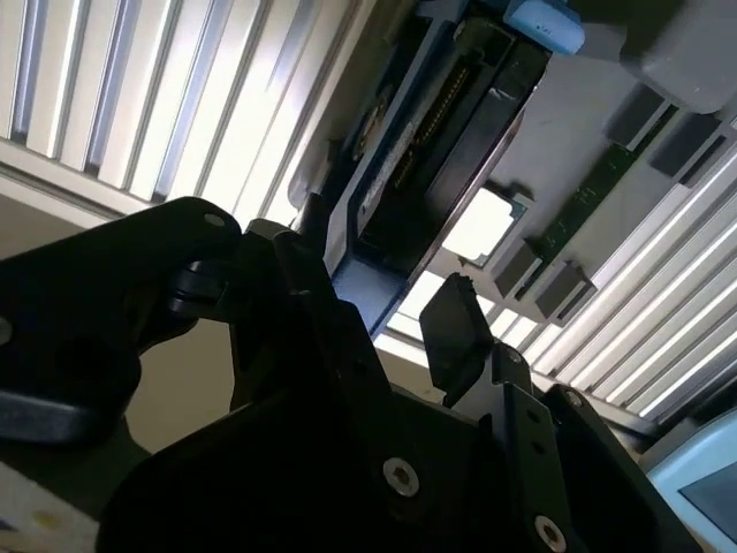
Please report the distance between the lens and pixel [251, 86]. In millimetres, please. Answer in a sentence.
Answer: Pixel [251, 86] has a depth from the camera of 257 mm.
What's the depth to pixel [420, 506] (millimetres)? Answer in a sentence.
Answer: Measured from the camera, pixel [420, 506] is 62 mm away.
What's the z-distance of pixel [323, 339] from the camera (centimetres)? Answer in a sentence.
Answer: Pixel [323, 339] is at a depth of 8.5 cm.
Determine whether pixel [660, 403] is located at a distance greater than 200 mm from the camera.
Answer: yes
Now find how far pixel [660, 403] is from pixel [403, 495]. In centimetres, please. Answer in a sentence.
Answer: The segment joining pixel [403, 495] and pixel [660, 403] has a length of 41.7 cm.
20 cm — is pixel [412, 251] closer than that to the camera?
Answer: yes
